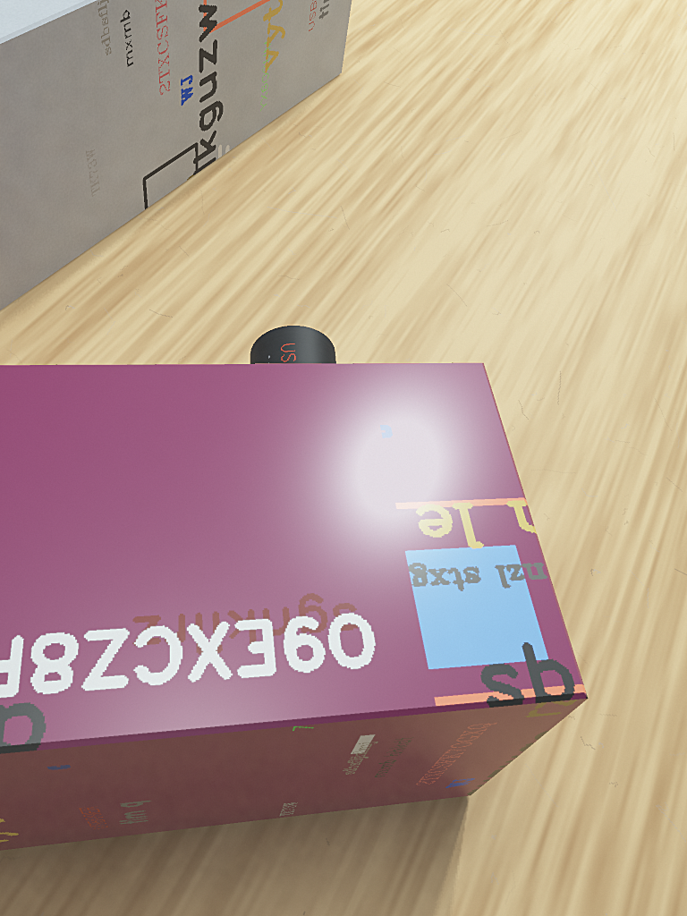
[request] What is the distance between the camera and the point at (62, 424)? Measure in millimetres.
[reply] 141 millimetres
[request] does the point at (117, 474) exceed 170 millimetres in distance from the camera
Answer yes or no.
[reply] No
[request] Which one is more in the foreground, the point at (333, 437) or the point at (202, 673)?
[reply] The point at (202, 673)
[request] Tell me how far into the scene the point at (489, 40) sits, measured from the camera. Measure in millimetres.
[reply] 401 millimetres
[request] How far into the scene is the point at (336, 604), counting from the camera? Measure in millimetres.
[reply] 129 millimetres
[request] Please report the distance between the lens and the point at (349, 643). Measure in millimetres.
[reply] 125 millimetres
